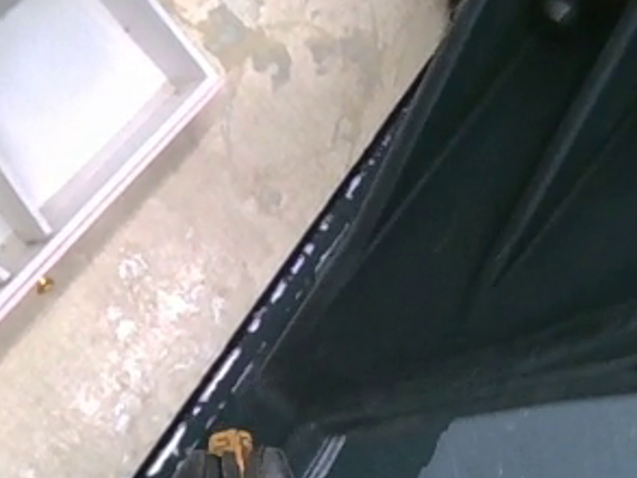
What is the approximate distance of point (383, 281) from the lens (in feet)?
0.462

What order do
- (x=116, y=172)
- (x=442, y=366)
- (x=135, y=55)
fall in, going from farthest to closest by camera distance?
(x=135, y=55)
(x=116, y=172)
(x=442, y=366)

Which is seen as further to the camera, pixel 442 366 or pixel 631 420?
pixel 631 420

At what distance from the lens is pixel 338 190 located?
444mm

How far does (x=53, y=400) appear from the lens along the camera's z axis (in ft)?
1.128

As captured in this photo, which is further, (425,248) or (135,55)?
(135,55)

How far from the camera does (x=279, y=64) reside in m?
0.436

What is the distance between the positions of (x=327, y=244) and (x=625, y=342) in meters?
0.313

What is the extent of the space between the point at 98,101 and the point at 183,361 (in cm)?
10.9

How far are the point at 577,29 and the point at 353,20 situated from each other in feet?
1.121

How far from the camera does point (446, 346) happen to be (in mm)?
133

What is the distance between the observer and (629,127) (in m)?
0.128

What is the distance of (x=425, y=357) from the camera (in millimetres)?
134

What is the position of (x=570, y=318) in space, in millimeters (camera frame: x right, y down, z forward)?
(33, 11, 125)

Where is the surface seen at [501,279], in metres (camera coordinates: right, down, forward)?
(0.025, 0.006, 0.131)

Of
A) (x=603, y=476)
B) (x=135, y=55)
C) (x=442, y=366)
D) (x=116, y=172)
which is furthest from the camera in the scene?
(x=603, y=476)

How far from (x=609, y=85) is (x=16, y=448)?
272mm

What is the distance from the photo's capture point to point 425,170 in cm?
14.2

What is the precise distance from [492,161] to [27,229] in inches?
9.32

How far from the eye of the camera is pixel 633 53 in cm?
12.5

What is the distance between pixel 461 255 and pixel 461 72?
2.7 centimetres

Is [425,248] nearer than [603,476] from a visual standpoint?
Yes

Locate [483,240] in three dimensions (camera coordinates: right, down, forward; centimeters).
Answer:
(2.3, 0.0, 13.4)
